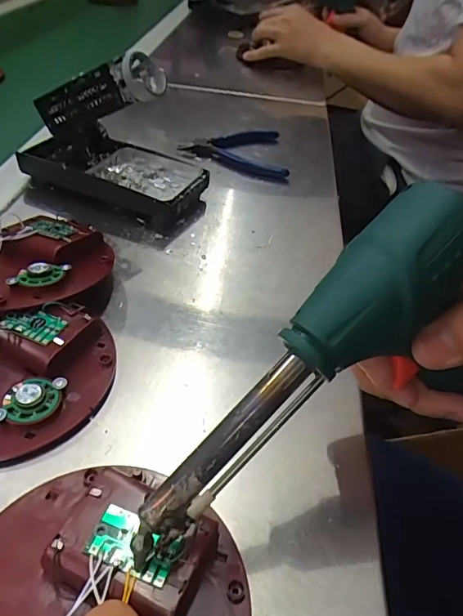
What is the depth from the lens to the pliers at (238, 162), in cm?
51.3
